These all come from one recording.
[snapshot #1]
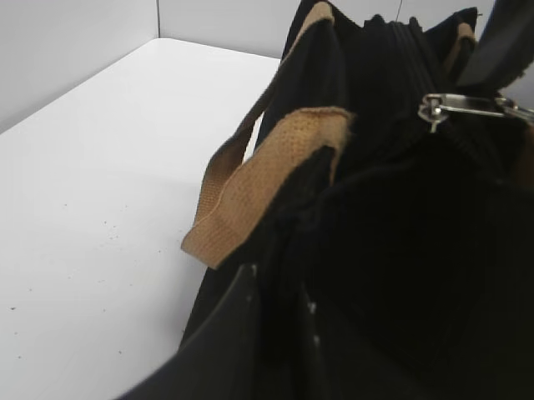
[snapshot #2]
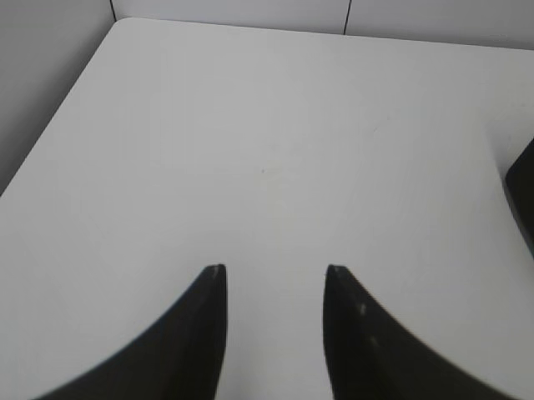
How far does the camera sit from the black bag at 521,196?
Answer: around 40.2 centimeters
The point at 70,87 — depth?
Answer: around 54.9 centimeters
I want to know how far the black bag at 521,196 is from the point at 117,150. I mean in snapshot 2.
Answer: around 41.2 centimeters
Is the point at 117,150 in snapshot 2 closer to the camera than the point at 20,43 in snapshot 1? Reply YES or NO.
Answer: NO
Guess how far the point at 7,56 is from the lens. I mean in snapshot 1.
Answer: around 36.8 centimeters
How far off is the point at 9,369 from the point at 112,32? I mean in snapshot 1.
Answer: around 43.6 centimeters
